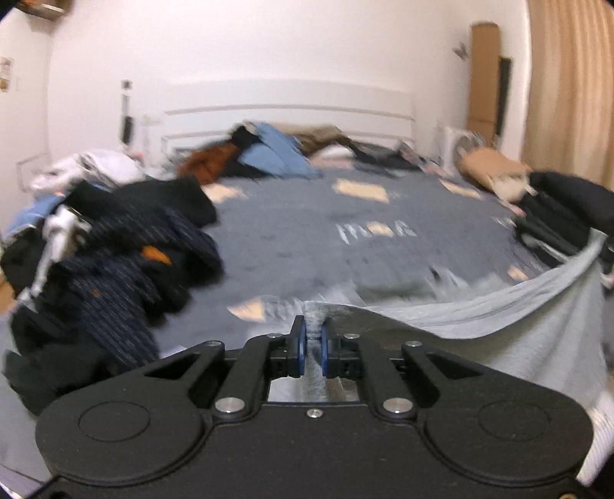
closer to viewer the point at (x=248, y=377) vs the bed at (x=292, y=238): point at (x=248, y=377)
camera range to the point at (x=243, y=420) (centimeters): 6
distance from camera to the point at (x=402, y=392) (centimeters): 7
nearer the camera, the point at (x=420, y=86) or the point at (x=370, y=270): point at (x=370, y=270)
